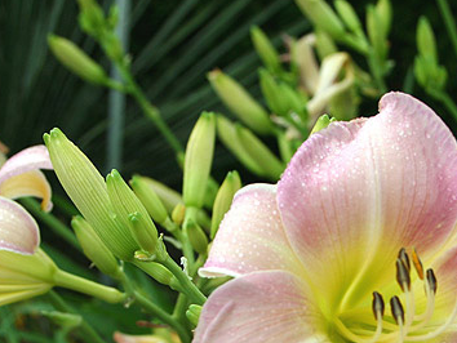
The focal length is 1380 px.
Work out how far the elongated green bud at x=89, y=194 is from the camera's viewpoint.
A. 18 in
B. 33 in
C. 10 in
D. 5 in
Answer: A
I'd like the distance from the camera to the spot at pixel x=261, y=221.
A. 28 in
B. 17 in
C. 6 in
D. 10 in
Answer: B
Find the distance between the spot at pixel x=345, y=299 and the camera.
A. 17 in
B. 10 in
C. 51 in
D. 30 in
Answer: A
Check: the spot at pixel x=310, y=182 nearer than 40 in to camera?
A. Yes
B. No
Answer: A
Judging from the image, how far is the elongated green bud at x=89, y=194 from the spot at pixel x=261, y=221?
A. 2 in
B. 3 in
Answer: B
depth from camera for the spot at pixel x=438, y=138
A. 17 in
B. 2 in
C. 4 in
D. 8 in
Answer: A
